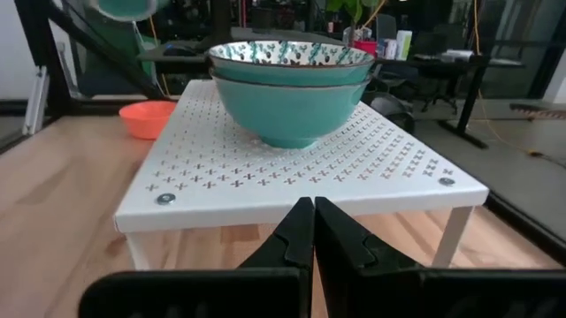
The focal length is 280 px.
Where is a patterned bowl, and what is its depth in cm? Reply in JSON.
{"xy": [258, 66], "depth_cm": 16.0}
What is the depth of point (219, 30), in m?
0.626
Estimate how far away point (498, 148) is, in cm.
275.5
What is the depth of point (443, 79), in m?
3.387
